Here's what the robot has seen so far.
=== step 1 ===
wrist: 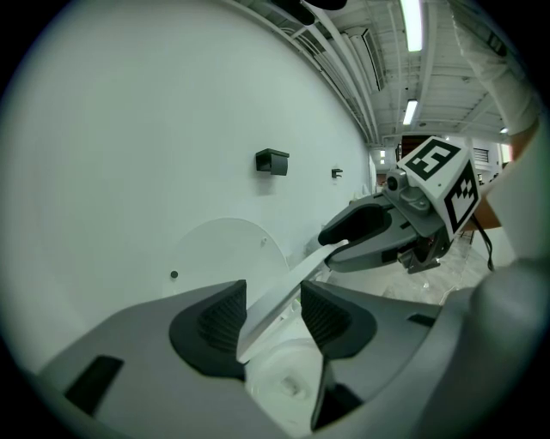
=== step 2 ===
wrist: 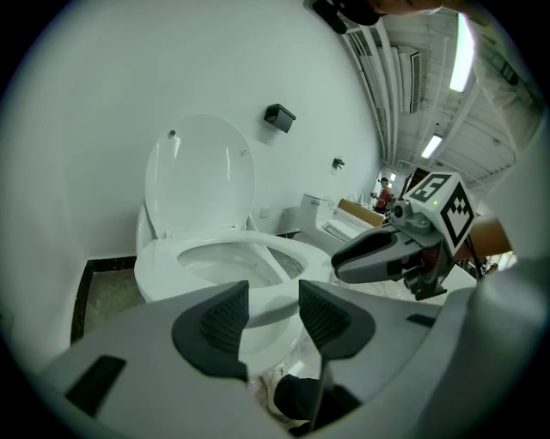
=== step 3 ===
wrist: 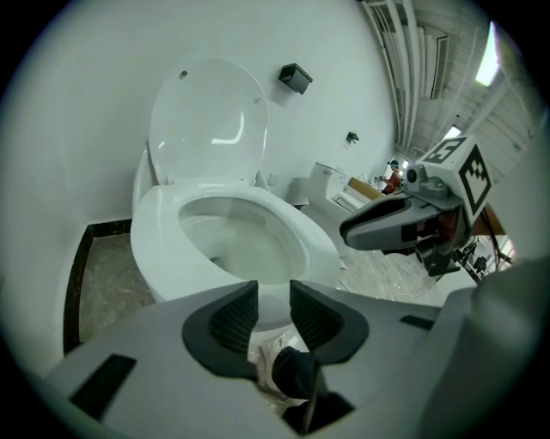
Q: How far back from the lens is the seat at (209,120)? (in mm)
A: 311 mm
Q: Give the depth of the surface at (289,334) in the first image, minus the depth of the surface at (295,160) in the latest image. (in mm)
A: -695 mm
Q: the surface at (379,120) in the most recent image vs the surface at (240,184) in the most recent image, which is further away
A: The surface at (379,120) in the most recent image
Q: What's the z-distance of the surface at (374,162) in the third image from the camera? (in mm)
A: 2384 mm
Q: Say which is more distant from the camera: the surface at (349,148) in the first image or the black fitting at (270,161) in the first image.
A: The surface at (349,148) in the first image
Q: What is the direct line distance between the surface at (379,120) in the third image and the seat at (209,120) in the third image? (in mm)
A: 2673 mm
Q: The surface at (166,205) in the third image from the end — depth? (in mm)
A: 414 mm
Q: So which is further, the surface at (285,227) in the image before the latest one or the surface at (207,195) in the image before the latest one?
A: The surface at (285,227) in the image before the latest one
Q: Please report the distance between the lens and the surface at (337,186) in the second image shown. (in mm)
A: 1863 mm
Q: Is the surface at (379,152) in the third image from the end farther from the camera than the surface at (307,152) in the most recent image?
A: Yep
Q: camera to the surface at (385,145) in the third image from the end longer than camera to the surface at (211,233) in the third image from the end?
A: Yep
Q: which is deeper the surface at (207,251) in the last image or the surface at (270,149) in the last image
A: The surface at (270,149) in the last image
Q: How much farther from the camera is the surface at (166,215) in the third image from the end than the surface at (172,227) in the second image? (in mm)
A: 76 mm
